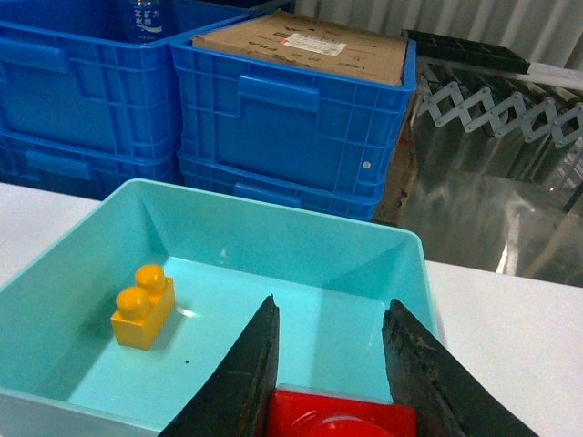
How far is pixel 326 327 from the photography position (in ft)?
1.27

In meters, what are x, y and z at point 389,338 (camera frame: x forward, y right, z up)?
(0.093, 0.024, -0.029)

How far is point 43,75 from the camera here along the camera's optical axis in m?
0.48

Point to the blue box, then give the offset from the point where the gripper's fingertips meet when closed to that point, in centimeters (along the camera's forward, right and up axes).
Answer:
(282, 137), offset (39.4, -2.8, 14.5)

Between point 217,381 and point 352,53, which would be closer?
point 217,381

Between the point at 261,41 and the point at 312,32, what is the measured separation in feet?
0.54

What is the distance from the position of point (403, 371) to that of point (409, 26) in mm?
1984

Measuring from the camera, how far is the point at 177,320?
36.3 centimetres

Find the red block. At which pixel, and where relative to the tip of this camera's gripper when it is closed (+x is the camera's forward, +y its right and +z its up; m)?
(342, 415), offset (-0.031, 0.000, -0.014)

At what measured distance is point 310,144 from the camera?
492 millimetres

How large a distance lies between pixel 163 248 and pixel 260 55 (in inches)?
10.93

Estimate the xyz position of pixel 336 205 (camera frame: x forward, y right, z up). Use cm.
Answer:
(52.8, 5.8, 3.1)

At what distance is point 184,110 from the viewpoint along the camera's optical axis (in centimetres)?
51.3

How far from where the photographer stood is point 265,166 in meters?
0.53

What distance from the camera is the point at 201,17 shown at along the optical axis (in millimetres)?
775

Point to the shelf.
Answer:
(492,100)

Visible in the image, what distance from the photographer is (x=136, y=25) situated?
72.1 cm

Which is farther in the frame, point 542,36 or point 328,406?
point 542,36

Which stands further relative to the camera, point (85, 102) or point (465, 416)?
point (85, 102)

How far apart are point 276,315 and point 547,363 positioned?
0.43 m
